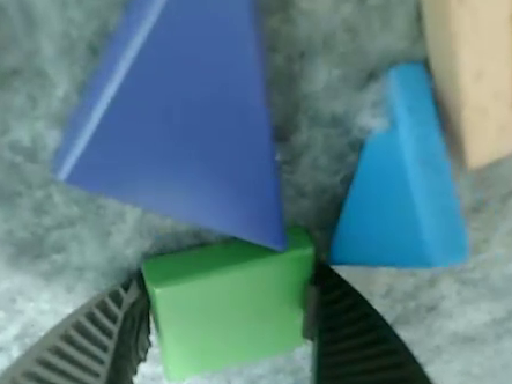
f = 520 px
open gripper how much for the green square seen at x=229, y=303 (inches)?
~1.3 inches
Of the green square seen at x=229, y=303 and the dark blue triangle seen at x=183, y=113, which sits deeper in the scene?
The green square
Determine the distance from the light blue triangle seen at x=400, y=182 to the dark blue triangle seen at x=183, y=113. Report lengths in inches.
~1.6 inches
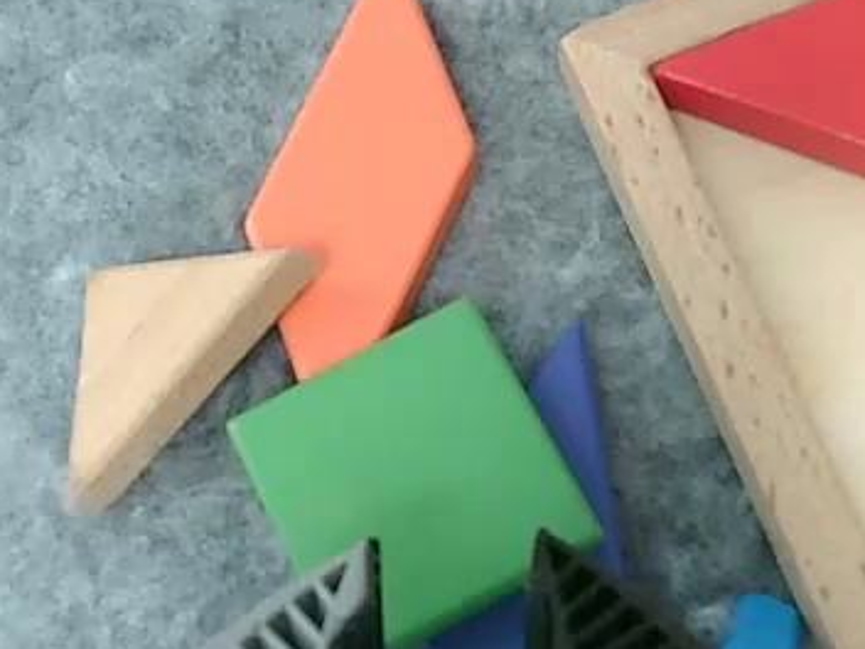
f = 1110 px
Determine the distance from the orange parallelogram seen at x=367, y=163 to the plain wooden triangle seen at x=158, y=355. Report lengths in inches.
~1.6 inches
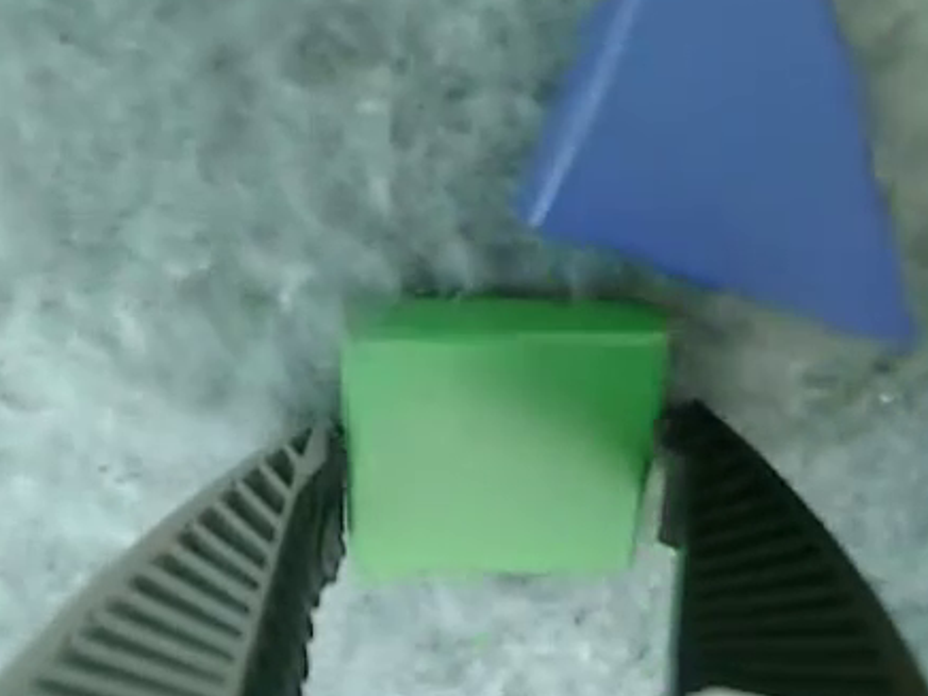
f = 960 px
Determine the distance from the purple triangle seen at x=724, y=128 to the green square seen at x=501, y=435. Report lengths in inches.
~1.6 inches
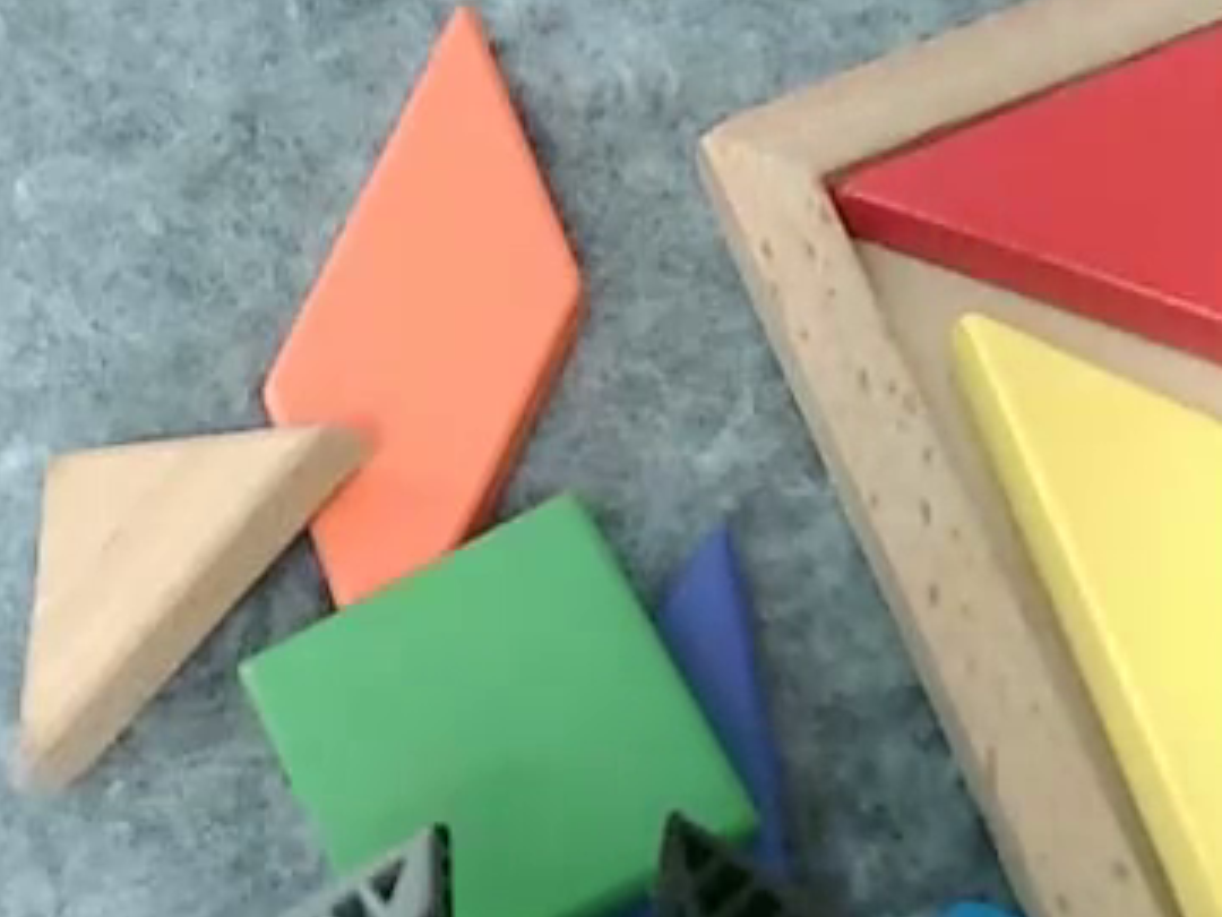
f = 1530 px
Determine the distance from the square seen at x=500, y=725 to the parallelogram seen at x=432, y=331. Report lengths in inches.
~1.8 inches
